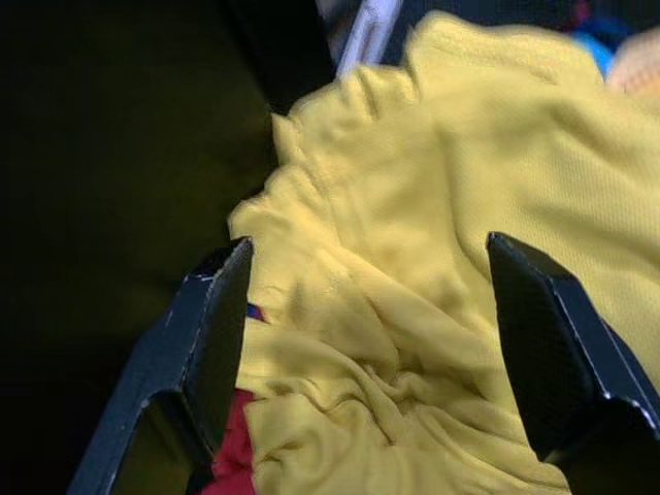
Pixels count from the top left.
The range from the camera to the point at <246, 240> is 10.7 cm.
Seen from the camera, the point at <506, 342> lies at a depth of 9.9 cm.
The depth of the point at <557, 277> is 8.1 cm.
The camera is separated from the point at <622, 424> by 6.5 cm.
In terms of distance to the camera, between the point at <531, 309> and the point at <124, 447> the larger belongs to the point at <531, 309>.
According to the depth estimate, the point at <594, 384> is 6.6 cm from the camera.
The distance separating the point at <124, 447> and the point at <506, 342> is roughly 8.2 cm.
